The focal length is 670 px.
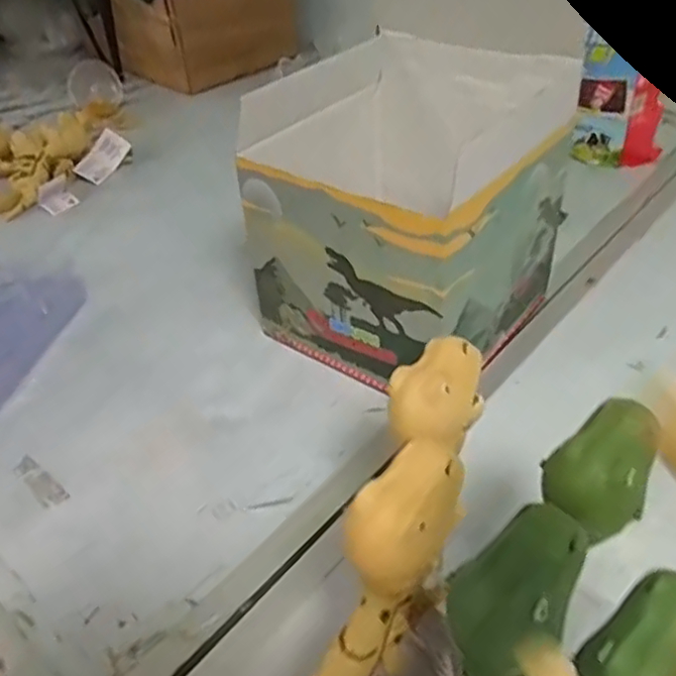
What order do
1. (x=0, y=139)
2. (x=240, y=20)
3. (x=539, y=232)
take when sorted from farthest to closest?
(x=240, y=20)
(x=0, y=139)
(x=539, y=232)

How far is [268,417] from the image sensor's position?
629 millimetres

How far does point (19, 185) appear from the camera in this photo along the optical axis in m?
1.004

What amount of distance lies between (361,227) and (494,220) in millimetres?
108

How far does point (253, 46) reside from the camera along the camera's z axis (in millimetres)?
1385

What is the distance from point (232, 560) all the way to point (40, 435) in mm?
238

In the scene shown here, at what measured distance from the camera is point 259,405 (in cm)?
64.3

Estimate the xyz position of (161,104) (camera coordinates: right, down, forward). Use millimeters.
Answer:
(-329, -436, 1258)

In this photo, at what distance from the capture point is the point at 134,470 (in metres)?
0.590

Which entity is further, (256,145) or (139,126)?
(139,126)

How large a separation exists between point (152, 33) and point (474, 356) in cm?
128.0

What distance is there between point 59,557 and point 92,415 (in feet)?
0.484

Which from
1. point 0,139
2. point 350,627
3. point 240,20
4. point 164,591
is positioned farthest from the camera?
point 240,20

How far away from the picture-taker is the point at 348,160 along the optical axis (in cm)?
62.4

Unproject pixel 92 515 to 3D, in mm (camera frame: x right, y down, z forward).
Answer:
(-204, 147, 560)

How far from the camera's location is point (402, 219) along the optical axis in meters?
0.501

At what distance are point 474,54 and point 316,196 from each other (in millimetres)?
235

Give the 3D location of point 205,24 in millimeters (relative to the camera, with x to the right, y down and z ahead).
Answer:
(-258, -609, 1308)

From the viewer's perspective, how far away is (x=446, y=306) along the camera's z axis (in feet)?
1.738

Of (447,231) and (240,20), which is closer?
(447,231)

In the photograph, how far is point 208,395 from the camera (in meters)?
0.649

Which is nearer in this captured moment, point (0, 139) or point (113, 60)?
point (0, 139)

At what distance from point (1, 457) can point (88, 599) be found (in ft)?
0.611
